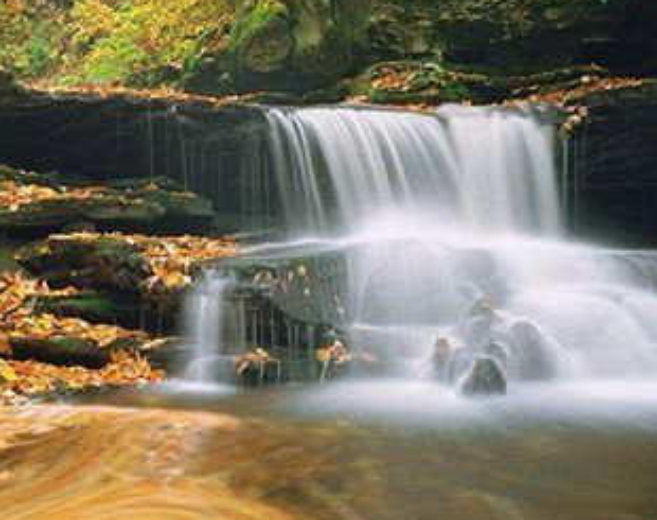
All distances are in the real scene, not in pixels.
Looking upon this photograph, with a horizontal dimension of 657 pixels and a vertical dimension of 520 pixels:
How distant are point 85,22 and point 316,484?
19.5 meters

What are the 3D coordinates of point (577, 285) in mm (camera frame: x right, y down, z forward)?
(3057, 378, 9643)

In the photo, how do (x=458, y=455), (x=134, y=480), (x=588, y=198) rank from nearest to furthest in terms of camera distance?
(x=134, y=480) < (x=458, y=455) < (x=588, y=198)

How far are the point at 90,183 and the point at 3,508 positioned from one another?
786 cm

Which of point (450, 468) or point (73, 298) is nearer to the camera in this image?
point (450, 468)

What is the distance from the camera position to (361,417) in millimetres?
6197

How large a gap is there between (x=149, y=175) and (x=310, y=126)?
8.07ft

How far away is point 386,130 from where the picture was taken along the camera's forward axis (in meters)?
11.8

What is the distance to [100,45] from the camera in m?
19.9

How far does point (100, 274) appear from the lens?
8.13 meters

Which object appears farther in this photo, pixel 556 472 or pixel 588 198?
pixel 588 198

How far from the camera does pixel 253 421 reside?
6.02 meters

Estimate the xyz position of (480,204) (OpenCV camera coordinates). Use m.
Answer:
(2.22, -0.74, 11.70)

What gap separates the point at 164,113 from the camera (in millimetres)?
10774

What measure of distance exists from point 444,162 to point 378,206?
4.02ft

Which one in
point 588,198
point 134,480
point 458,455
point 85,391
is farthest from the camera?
point 588,198

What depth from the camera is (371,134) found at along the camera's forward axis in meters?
11.7

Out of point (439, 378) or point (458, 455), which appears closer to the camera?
point (458, 455)

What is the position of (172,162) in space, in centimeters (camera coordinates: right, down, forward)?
(-227, -134, 1119)

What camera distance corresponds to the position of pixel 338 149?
11.5 m

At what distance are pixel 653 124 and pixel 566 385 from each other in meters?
4.96

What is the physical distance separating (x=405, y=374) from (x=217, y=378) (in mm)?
1905

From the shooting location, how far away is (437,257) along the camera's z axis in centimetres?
904
